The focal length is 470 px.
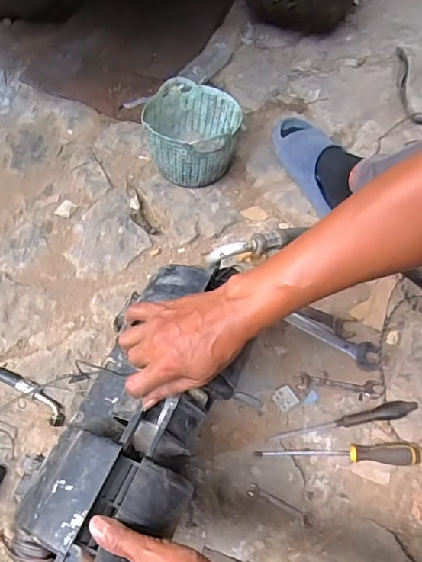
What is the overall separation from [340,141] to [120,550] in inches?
37.06

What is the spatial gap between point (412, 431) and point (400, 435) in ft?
0.064

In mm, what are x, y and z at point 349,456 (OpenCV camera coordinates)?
(214, 273, 713)

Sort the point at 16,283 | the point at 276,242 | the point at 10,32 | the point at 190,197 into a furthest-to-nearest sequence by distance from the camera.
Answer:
the point at 10,32
the point at 190,197
the point at 16,283
the point at 276,242

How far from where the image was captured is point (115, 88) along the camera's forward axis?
114.6cm

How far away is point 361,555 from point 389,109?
927 millimetres

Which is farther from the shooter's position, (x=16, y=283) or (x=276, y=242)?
(x=16, y=283)

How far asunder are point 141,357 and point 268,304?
13.8cm

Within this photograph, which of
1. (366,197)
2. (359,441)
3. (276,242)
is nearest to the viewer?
(366,197)

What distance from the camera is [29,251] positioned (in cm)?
91.0

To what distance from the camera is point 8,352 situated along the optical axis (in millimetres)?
809

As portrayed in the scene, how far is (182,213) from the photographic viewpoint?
37.48 inches

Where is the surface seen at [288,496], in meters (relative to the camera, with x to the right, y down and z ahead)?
(0.116, 0.325, 0.686)

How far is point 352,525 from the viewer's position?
0.670 meters

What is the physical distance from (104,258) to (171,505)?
1.809 ft

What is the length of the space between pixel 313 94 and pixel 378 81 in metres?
0.158

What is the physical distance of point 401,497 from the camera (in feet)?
2.270

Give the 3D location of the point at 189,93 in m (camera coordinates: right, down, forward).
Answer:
(-0.042, -0.373, 0.980)

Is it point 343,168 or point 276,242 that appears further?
point 343,168

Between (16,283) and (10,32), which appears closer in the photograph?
(16,283)

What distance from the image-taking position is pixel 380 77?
114.6 cm

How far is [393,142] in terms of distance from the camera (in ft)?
3.430

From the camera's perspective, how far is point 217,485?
27.38 inches
